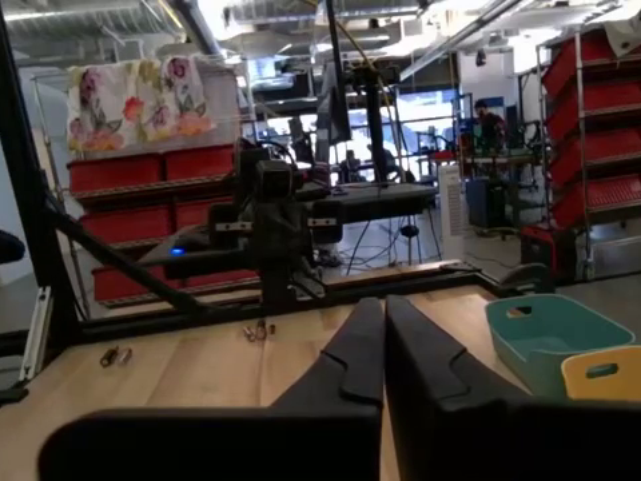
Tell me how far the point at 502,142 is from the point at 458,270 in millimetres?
4098

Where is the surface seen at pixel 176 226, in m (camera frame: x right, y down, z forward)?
(-0.836, -0.082, 2.567)

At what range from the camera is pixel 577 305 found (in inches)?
19.35

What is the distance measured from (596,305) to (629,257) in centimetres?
81.9

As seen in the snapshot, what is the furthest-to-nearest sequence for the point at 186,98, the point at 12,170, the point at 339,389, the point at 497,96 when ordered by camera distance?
the point at 497,96 → the point at 186,98 → the point at 12,170 → the point at 339,389

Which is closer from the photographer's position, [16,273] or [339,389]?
[339,389]

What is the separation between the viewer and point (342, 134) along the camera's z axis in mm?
1125

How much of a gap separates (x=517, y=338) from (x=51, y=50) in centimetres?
500.7

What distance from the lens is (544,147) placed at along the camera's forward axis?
332.3cm

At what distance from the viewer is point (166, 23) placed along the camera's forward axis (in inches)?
160.95

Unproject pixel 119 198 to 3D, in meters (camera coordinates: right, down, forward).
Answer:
(-1.136, -0.238, 2.490)

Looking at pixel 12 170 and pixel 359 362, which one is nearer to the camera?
pixel 359 362

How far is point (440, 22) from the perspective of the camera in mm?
4487

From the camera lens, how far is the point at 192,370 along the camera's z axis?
1.930 feet

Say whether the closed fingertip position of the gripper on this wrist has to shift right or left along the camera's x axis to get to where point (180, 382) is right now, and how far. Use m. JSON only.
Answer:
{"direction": "left", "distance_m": 0.191}

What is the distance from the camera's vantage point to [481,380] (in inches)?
2.55

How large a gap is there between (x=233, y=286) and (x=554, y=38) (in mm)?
3179

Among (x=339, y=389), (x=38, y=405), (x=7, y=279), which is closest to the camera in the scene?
(x=339, y=389)

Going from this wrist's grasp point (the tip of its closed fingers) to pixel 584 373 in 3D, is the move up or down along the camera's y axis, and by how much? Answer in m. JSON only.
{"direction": "down", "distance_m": 0.100}

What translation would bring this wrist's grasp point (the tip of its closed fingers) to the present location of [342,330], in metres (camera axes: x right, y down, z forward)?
(-0.009, -0.001, -0.022)

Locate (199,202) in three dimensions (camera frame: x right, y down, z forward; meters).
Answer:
(-0.706, -0.223, 2.577)

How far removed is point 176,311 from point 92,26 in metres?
4.304

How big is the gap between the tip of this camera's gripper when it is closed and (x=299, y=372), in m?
0.463

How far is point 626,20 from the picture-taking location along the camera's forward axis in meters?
2.815

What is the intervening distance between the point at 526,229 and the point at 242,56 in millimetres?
3142

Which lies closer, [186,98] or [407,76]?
[186,98]

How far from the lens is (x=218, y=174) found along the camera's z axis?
2535mm
